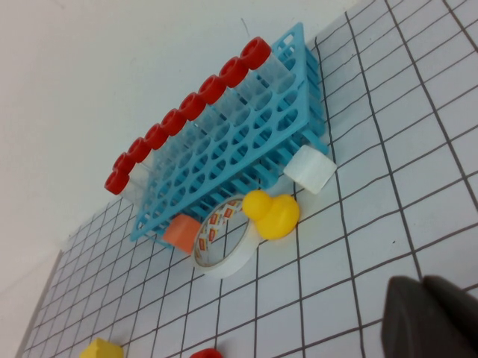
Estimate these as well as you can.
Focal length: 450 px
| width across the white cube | 37 millimetres. |
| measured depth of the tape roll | 413 millimetres. |
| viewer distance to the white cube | 388 millimetres. |
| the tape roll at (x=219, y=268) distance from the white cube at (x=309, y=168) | 122 millimetres. |
